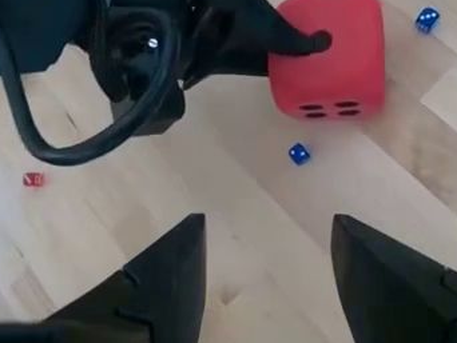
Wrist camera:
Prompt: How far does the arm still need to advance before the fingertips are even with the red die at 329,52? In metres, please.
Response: 0.199 m.

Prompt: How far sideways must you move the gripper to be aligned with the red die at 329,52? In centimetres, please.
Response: Right by 5.3 cm.

